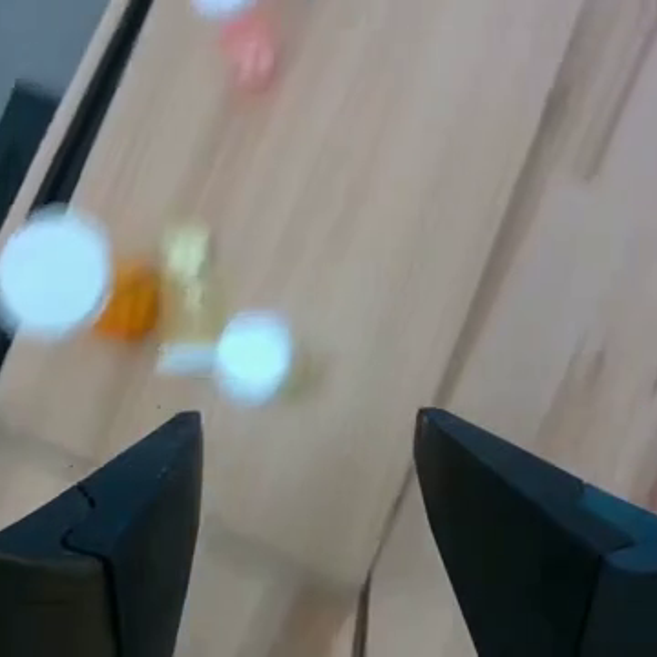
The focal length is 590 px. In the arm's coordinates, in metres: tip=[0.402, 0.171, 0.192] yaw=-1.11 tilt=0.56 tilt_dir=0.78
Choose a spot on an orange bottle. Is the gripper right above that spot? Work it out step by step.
Orange bottle: pixel (75, 289)
Spot straight below the gripper: (347, 441)
Error right in the image ~ -0.094 m
Error up in the image ~ 0.054 m
Image right, in the arm's axes = (cos(yaw), sin(yaw)) = (cos(-1.11), sin(-1.11)) = (0.445, -0.896)
Image up, in the arm's axes = (-sin(yaw), cos(yaw)) = (0.896, 0.445)
Move = error right * image right + error up * image up = -0.094 * (0.445, -0.896) + 0.054 * (0.896, 0.445) = (0.007, 0.108) m
Goal = tip + move = (0.402, 0.171) + (0.007, 0.108) = (0.409, 0.279) m
Length of the move = sqrt(0.007**2 + 0.108**2) = 0.108 m
Lined up (within 0.02 m)? 0.108 >= 0.02, so no
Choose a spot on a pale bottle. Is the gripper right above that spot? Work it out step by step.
Pale bottle: pixel (234, 356)
Spot straight below the gripper: (347, 441)
Error right in the image ~ -0.035 m
Error up in the image ~ 0.029 m
Image right, in the arm's axes = (cos(yaw), sin(yaw)) = (cos(-1.11), sin(-1.11)) = (0.445, -0.896)
Image up, in the arm's axes = (-sin(yaw), cos(yaw)) = (0.896, 0.445)
Move = error right * image right + error up * image up = -0.035 * (0.445, -0.896) + 0.029 * (0.896, 0.445) = (0.010, 0.044) m
Goal = tip + move = (0.402, 0.171) + (0.010, 0.044) = (0.412, 0.215) m
Length of the move = sqrt(0.010**2 + 0.044**2) = 0.045 m
Lined up (within 0.02 m)? 0.045 >= 0.02, so no
